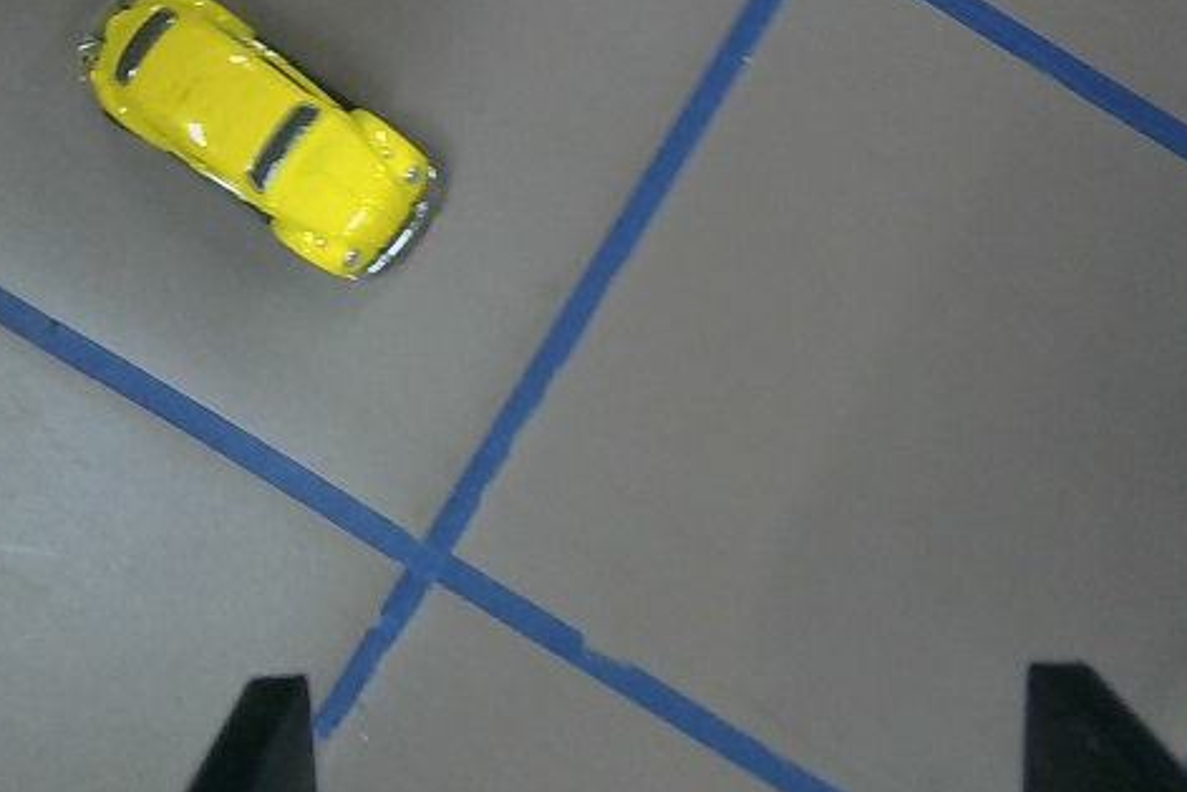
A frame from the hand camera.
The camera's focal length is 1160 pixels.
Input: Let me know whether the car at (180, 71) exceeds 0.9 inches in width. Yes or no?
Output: yes
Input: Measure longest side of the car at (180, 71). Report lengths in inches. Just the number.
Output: 4.5
